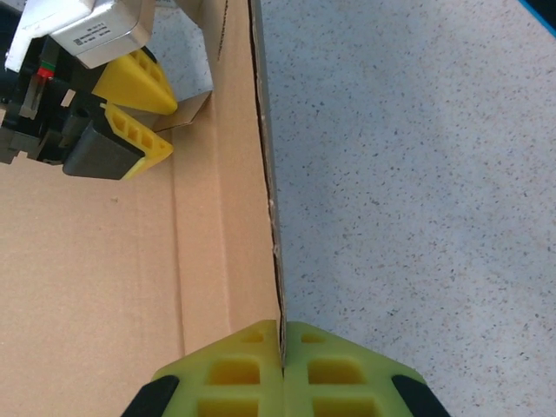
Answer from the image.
nearer the camera, point [523, 245] or point [212, 261] = point [212, 261]
nearer the camera, point [360, 115] or point [162, 129] = point [162, 129]
nearer the camera, point [22, 242] or point [443, 167] = point [22, 242]
point [519, 370] range from camera (millimetres) = 312
point [22, 242] to point [443, 167] straight line (millimetres) = 366
